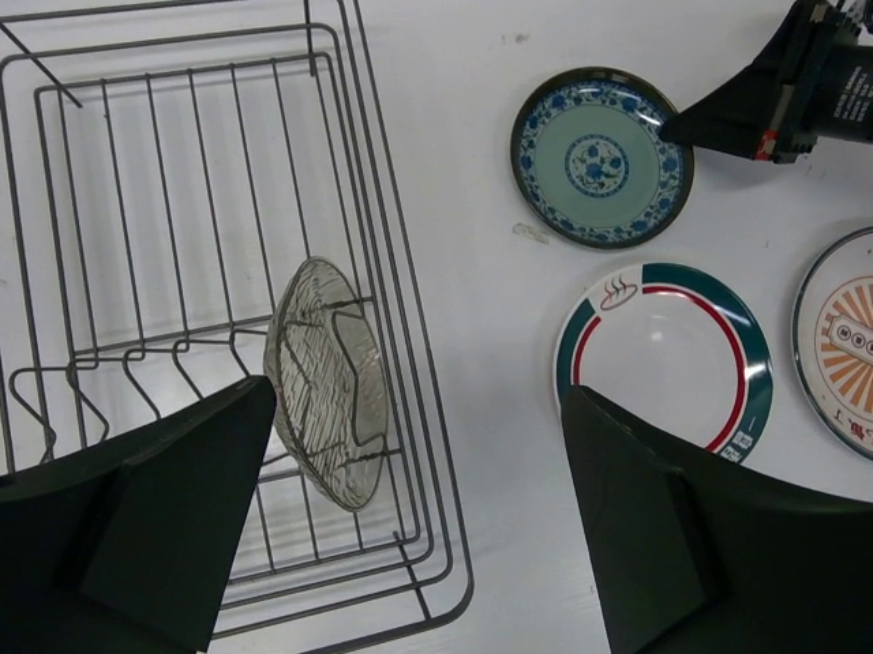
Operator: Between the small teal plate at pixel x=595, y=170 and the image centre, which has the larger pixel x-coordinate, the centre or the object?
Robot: The object
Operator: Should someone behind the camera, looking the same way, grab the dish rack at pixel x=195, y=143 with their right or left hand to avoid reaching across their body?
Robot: Left
